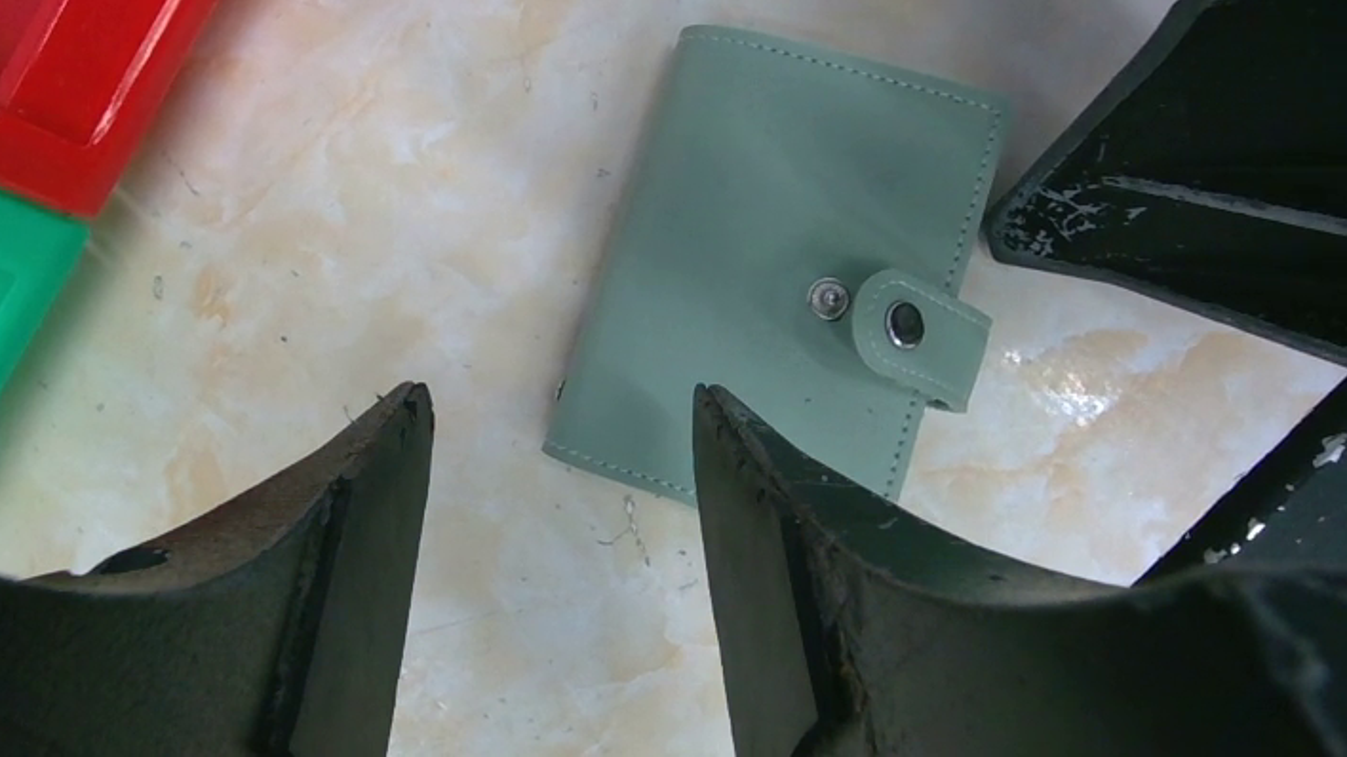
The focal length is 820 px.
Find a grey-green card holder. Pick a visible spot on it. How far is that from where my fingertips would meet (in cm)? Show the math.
Where the fingertips would meet: at (559, 407), depth: about 14.9 cm
Grey-green card holder: at (777, 253), depth: about 18.0 cm
Ahead = object depth - fingertip depth = 18.0 - 14.9 = 3.1 cm
Right of the fingertips: about 4.8 cm
Down from the fingertips: about -2.9 cm
Distance = sqrt(ahead^2 + right^2 + down^2) = sqrt(3.1^2 + 4.8^2 + (-2.9)^2) = 6.4 cm
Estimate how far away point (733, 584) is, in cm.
11.5
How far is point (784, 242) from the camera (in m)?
0.18
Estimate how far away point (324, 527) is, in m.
0.09
